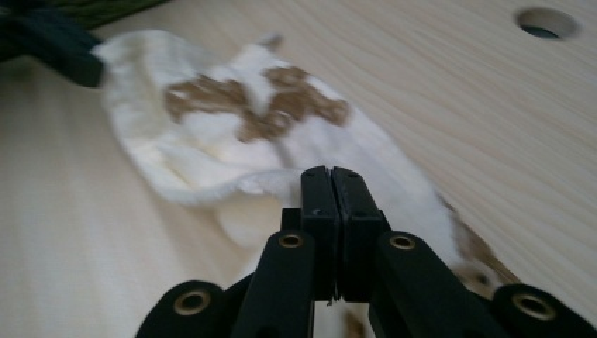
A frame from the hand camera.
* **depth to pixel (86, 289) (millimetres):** 159
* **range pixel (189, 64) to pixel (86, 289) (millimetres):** 142
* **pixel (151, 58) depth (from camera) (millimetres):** 186
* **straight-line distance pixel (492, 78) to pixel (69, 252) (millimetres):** 299
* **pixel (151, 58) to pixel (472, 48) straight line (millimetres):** 238
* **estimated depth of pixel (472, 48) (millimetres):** 243
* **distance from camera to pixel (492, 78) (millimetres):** 225
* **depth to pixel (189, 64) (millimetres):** 196
